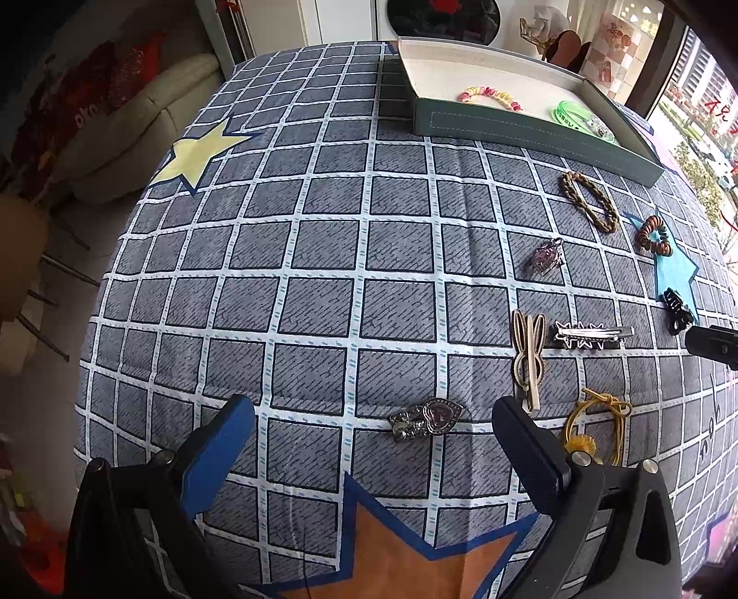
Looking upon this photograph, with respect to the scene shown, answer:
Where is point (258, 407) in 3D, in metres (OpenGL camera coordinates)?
(-0.058, -0.048, -0.133)

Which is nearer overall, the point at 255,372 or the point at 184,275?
the point at 255,372

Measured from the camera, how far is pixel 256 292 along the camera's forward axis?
0.510 ft

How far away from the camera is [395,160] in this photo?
0.608ft

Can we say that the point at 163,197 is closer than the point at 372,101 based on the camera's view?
Yes

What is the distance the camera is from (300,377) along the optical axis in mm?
137

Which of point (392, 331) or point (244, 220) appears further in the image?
point (244, 220)

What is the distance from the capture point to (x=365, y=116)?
0.679 feet

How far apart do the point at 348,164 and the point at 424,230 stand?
0.079m

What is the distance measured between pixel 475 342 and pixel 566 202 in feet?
0.467

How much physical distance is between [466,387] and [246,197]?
0.623 feet

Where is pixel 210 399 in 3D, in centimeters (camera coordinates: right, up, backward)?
(-8.9, -4.7, -13.5)

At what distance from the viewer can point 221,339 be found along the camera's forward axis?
145 mm

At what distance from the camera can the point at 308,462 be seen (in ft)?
0.404

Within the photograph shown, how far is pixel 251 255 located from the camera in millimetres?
164

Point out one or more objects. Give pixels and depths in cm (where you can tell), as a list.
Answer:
- pale sofa (138, 124)
- star barrette (590, 333): 13.2 cm
- yellow elastic (595, 423): 11.8 cm
- beige bunny clip (528, 357): 13.2 cm
- silver heart-shaped hair clip (426, 418): 12.6 cm

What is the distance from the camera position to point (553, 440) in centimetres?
7.0

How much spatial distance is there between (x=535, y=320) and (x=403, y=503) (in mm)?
119
